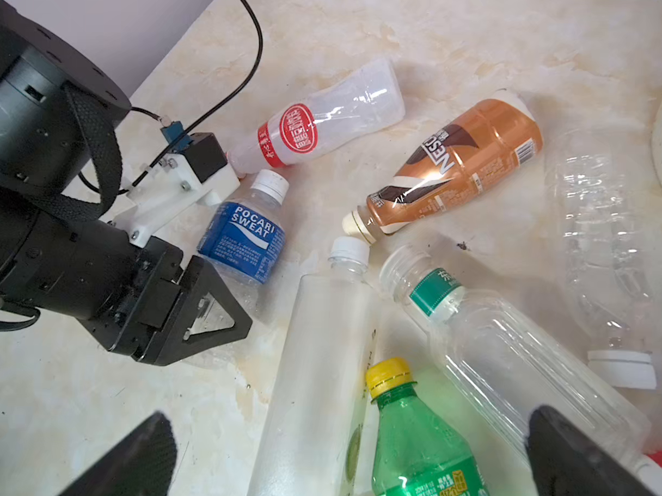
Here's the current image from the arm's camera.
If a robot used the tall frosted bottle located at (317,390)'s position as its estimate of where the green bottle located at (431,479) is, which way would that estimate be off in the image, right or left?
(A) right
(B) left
B

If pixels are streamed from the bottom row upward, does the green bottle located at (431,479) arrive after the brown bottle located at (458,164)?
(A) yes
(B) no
B

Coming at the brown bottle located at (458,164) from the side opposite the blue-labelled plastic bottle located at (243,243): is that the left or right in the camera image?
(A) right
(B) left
A

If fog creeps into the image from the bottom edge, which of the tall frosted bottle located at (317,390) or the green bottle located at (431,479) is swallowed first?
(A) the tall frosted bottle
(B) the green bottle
B

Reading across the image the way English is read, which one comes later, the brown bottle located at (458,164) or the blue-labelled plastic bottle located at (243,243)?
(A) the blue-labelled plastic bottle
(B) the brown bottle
B

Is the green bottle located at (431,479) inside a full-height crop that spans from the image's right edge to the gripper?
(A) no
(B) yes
B

